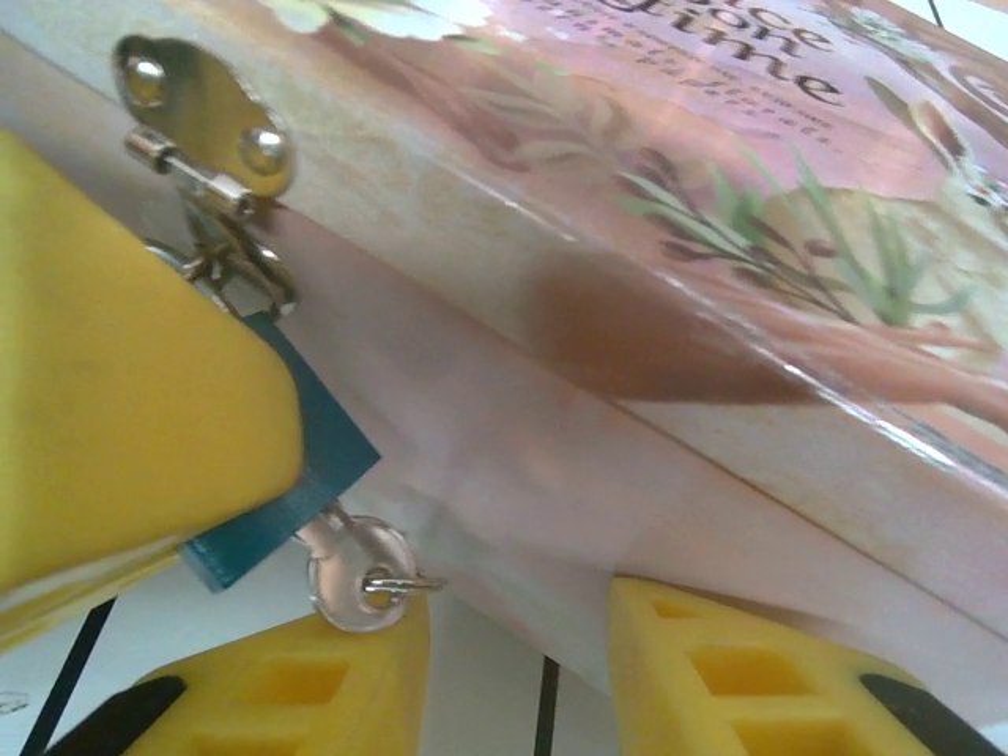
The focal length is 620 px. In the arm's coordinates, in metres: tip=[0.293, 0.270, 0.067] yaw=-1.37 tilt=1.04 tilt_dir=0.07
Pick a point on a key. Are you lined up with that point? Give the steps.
Key: at (361, 577)
Spot straight below the gripper: (466, 668)
Error right in the image ~ -0.022 m
Error up in the image ~ 0.000 m
Image right, in the arm's axes = (cos(yaw), sin(yaw)) = (cos(-1.37), sin(-1.37)) = (0.199, -0.980)
Image up, in the arm's axes = (-sin(yaw), cos(yaw)) = (0.980, 0.199)
Move = error right * image right + error up * image up = -0.022 * (0.199, -0.980) + 0.000 * (0.980, 0.199) = (-0.004, 0.022) m
Goal = tip + move = (0.293, 0.270) + (-0.004, 0.022) = (0.289, 0.292) m
Distance to move = sqrt((-0.004)**2 + 0.022**2) = 0.022 m
Lined up (within 0.02 m)? 0.022 >= 0.02, so no
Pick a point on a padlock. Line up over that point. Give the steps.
Padlock: at (326, 449)
Spot straight below the gripper: (466, 668)
Error right in the image ~ -0.028 m
Error up in the image ~ 0.013 m
Image right, in the arm's axes = (cos(yaw), sin(yaw)) = (cos(-1.37), sin(-1.37)) = (0.199, -0.980)
Image up, in the arm's axes = (-sin(yaw), cos(yaw)) = (0.980, 0.199)
Move = error right * image right + error up * image up = -0.028 * (0.199, -0.980) + 0.013 * (0.980, 0.199) = (0.007, 0.030) m
Goal = tip + move = (0.293, 0.270) + (0.007, 0.030) = (0.300, 0.300) m
Distance to move = sqrt(0.007**2 + 0.030**2) = 0.031 m
Lined up already (within 0.02 m)? 0.031 >= 0.02, so no
